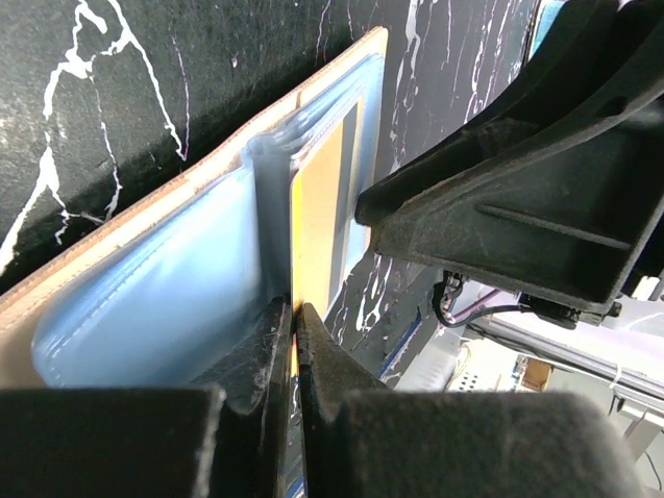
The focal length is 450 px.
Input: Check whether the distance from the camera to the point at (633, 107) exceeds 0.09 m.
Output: yes
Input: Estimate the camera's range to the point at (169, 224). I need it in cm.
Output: 9.4 cm
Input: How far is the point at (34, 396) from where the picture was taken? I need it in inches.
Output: 1.2 in
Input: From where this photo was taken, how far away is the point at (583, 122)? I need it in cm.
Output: 14.1 cm
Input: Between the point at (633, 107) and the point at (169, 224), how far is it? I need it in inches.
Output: 5.2 in
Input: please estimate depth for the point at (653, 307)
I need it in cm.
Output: 41.6 cm
